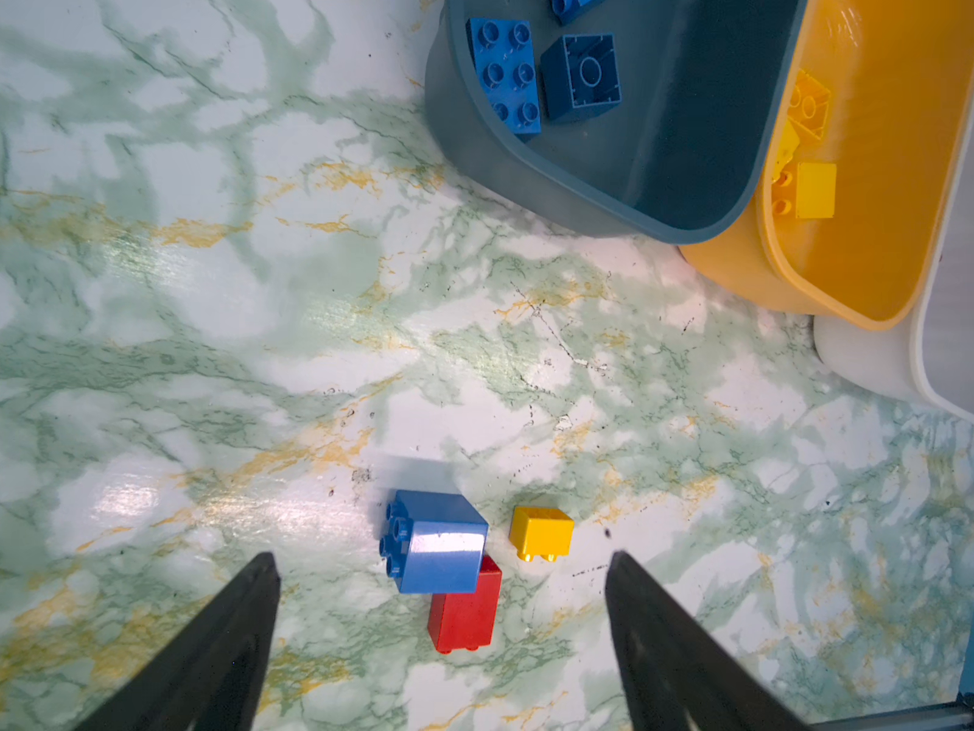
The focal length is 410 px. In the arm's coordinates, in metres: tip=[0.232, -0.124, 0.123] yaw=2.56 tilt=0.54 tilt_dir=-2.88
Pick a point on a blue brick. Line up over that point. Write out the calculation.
Blue brick: pixel (436, 531)
Spot straight below the gripper: (345, 435)
Gap right in the picture ≈ 0.036 m
Gap up in the picture ≈ -0.038 m
Picture right, in the arm's axes = (cos(yaw), sin(yaw)) = (cos(2.56), sin(2.56)) = (-0.836, 0.549)
Picture up, in the arm's axes = (-sin(yaw), cos(yaw)) = (-0.549, -0.836)
Move = gap right * picture right + gap up * picture up = 0.036 * (-0.836, 0.549) + (-0.038) * (-0.549, -0.836) = (-0.009, 0.052) m
Target = tip + move = (0.232, -0.124) + (-0.009, 0.052) = (0.223, -0.072) m
Distance to move = sqrt((-0.009)^2 + 0.052^2) = 0.053 m
Lined up to begin with (within 0.02 m)? 0.053 >= 0.02, so no
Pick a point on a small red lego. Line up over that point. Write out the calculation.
Small red lego: pixel (461, 625)
Spot straight below the gripper: (345, 435)
Gap right in the picture ≈ 0.055 m
Gap up in the picture ≈ -0.097 m
Picture right, in the arm's axes = (cos(yaw), sin(yaw)) = (cos(2.56), sin(2.56)) = (-0.836, 0.549)
Picture up, in the arm's axes = (-sin(yaw), cos(yaw)) = (-0.549, -0.836)
Move = gap right * picture right + gap up * picture up = 0.055 * (-0.836, 0.549) + (-0.097) * (-0.549, -0.836) = (0.007, 0.111) m
Target = tip + move = (0.232, -0.124) + (0.007, 0.111) = (0.239, -0.013) m
Distance to move = sqrt(0.007^2 + 0.111^2) = 0.111 m
Lined up to begin with (within 0.02 m)? 0.111 >= 0.02, so no
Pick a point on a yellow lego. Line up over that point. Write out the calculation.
Yellow lego: pixel (542, 526)
Spot straight below the gripper: (345, 435)
Gap right in the picture ≈ 0.105 m
Gap up in the picture ≈ -0.056 m
Picture right, in the arm's axes = (cos(yaw), sin(yaw)) = (cos(2.56), sin(2.56)) = (-0.836, 0.549)
Picture up, in the arm's axes = (-sin(yaw), cos(yaw)) = (-0.549, -0.836)
Move = gap right * picture right + gap up * picture up = 0.105 * (-0.836, 0.549) + (-0.056) * (-0.549, -0.836) = (-0.057, 0.104) m
Target = tip + move = (0.232, -0.124) + (-0.057, 0.104) = (0.175, -0.020) m
Distance to move = sqrt((-0.057)^2 + 0.104^2) = 0.119 m
Lined up to begin with (within 0.02 m)? 0.119 >= 0.02, so no
